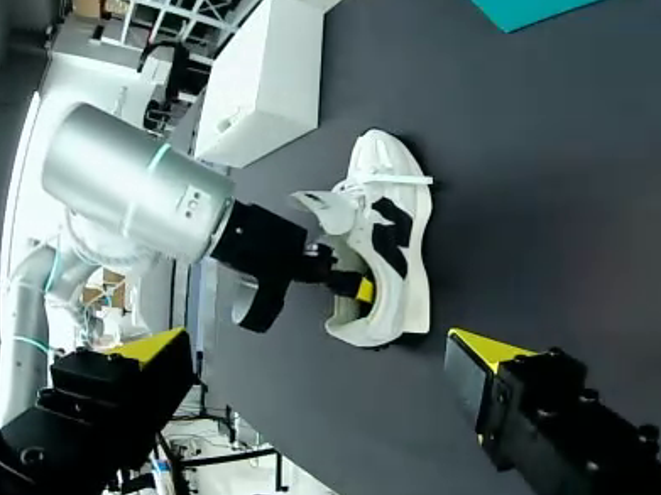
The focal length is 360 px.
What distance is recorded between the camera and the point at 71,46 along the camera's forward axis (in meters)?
3.35

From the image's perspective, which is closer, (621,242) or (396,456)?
(621,242)

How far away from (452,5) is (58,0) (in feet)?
17.59

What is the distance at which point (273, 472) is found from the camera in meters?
2.17

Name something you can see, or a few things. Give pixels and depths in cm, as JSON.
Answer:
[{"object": "shoe", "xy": [387, 233], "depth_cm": 40.9}]

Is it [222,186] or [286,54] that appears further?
[286,54]

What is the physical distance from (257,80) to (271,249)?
15.82 inches

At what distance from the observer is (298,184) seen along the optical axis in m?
0.71

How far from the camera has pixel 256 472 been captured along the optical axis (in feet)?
7.74

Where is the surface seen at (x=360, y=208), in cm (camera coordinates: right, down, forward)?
(3.6, -4.5, 41.2)

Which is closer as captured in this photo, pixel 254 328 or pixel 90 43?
pixel 254 328

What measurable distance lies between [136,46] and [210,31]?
113.4cm

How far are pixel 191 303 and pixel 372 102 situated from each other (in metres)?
1.07

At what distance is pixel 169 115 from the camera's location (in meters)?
3.35

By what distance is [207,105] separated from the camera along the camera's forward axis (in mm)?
892

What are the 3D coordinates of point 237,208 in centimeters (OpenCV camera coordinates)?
(-8.7, -3.6, 32.4)

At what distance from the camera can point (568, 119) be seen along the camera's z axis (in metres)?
0.29

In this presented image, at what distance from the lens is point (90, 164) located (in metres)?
0.24
